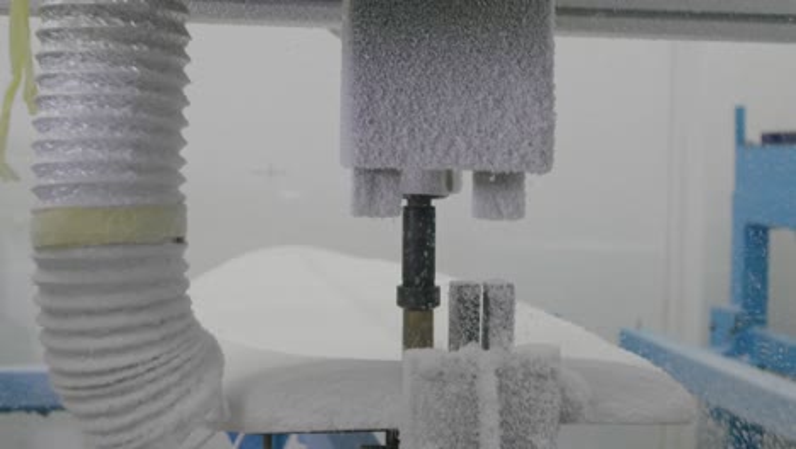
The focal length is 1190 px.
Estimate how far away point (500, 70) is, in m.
0.895
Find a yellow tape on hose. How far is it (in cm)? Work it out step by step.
Pixel: (108, 227)
Edge pixels: (33, 230), (186, 223)
Apparent span = sqrt((186 - 33)^2 + (230 - 223)^2) = 153 px
True span ≈ 11.1 cm
Depth = focal length * true span / apparent span = 1190 * 11.1 / 153 = 86.3 cm
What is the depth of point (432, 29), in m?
0.894
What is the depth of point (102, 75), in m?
0.860
